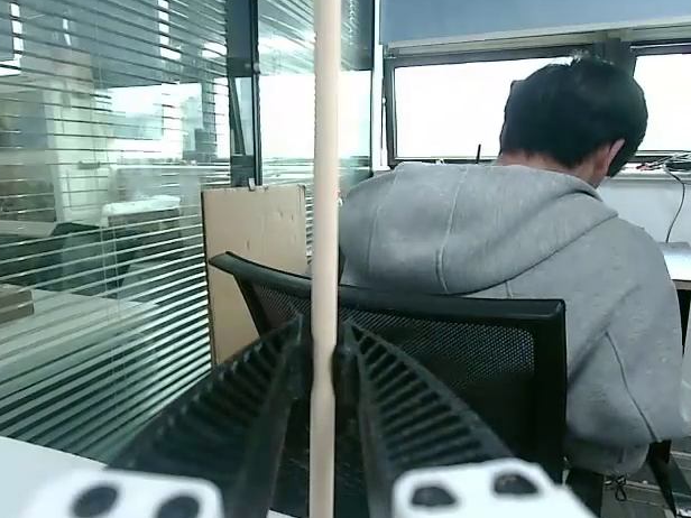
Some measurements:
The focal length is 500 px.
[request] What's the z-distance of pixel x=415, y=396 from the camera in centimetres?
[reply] 10.0 cm
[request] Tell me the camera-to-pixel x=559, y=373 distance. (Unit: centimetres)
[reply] 53.6 cm
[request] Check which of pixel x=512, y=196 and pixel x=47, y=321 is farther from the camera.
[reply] Pixel x=47, y=321
